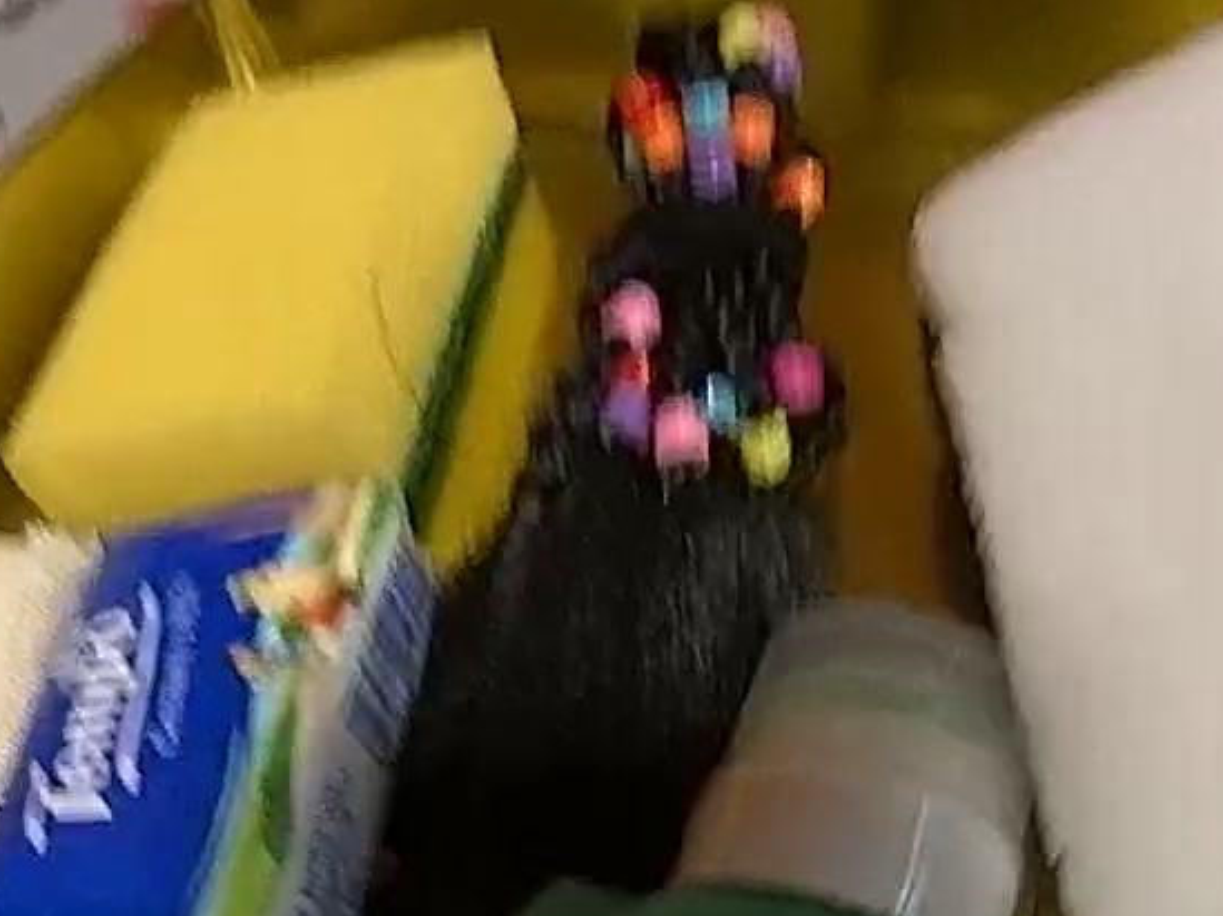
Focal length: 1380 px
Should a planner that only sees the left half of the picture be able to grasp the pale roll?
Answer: no
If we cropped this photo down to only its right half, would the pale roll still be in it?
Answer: yes
